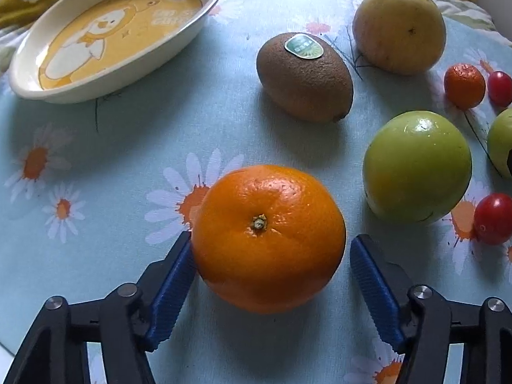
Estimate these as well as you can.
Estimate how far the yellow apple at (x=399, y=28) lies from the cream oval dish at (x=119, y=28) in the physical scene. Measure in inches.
8.8 inches
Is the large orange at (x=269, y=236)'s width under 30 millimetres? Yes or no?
No
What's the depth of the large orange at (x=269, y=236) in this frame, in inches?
3.2 inches
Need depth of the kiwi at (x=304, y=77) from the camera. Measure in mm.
134 millimetres
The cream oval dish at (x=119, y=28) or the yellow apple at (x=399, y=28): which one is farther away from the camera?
The cream oval dish
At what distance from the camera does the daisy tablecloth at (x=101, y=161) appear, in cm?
13.9 centimetres
